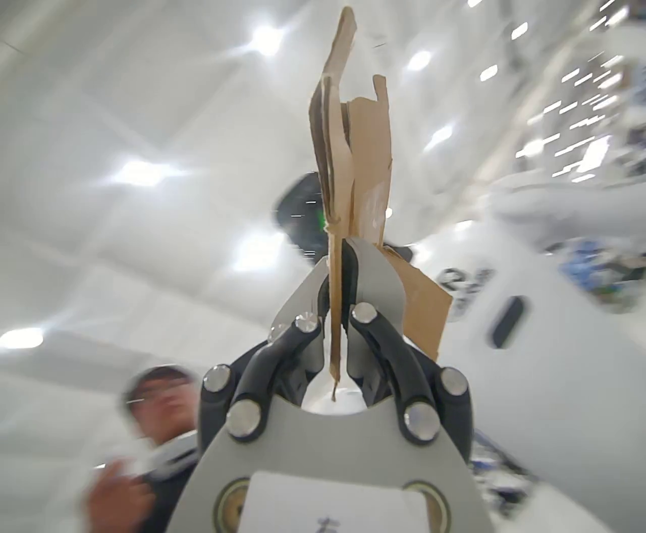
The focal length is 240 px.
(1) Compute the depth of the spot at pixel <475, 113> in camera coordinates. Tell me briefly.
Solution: It's 13.9 ft away.
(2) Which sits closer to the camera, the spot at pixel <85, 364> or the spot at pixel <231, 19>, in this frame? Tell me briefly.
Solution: The spot at pixel <231, 19> is nearer the lens.
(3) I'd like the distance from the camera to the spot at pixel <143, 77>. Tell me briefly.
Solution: Roughly 8.5 ft from the viewpoint.
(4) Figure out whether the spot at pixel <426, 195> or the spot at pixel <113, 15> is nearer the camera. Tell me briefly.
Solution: I'd say the spot at pixel <113, 15>.
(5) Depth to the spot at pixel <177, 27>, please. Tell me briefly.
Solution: Close to 8.2 ft.
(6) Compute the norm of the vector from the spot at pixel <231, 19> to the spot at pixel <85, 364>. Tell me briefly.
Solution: roughly 16.6 ft
